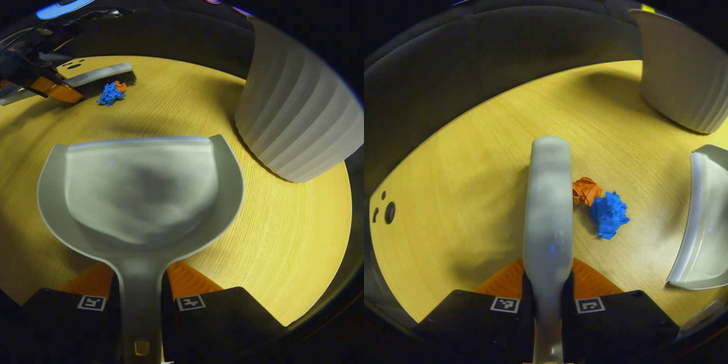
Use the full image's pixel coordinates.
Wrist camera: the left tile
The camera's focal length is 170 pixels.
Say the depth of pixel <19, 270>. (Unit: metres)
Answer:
0.089 metres
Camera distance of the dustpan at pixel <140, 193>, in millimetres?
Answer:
157 millimetres
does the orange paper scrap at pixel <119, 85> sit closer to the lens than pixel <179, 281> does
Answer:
no
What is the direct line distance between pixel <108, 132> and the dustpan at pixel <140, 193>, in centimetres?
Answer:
11.2 centimetres
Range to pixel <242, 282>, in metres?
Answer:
0.142 metres
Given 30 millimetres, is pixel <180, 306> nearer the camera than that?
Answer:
no
